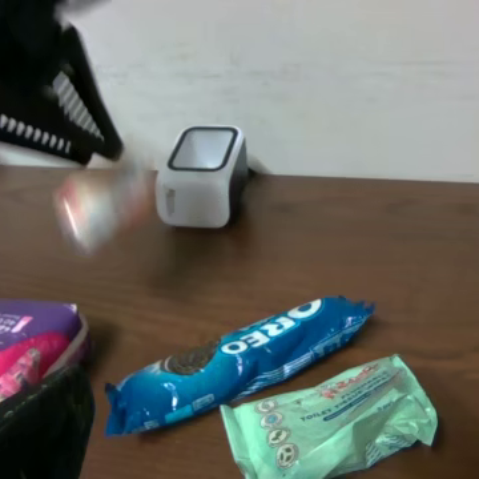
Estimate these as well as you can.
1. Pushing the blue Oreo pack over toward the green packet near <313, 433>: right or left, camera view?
Right.
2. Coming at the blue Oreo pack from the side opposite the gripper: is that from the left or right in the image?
Left.
